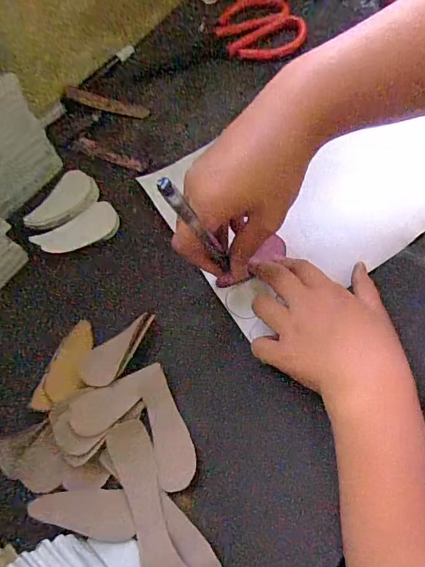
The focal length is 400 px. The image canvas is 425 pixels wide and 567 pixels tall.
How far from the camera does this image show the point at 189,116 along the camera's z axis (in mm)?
466

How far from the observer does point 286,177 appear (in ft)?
0.903

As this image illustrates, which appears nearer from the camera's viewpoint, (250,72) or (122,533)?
(122,533)

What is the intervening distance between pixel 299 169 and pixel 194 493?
0.227 metres

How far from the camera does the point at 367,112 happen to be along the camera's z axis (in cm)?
27.5

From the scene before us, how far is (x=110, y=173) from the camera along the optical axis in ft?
1.385

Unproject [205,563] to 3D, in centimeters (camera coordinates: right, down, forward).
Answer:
(-0.6, 17.7, 23.0)

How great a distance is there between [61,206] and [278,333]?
9.28 inches

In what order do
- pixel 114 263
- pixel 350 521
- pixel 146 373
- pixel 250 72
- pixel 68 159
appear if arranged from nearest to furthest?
pixel 350 521 → pixel 146 373 → pixel 114 263 → pixel 68 159 → pixel 250 72

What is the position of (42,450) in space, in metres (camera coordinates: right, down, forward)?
(-0.118, 0.118, 0.281)

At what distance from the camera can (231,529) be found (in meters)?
0.240

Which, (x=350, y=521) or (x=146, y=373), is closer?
(x=350, y=521)

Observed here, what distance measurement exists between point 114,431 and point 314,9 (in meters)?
0.513

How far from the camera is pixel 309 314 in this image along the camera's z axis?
10.81 inches

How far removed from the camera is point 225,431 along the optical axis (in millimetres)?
270

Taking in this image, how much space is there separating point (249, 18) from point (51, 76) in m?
0.226

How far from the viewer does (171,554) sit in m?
0.236

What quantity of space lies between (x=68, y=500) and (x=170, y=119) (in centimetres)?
37.5

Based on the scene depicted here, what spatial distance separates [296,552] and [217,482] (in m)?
0.069

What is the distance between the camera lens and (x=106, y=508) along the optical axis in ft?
0.852

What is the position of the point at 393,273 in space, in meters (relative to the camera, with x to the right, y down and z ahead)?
(0.157, -0.008, 0.337)

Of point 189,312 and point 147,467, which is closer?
point 147,467

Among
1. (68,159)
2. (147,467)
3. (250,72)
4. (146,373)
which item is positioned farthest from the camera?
(250,72)
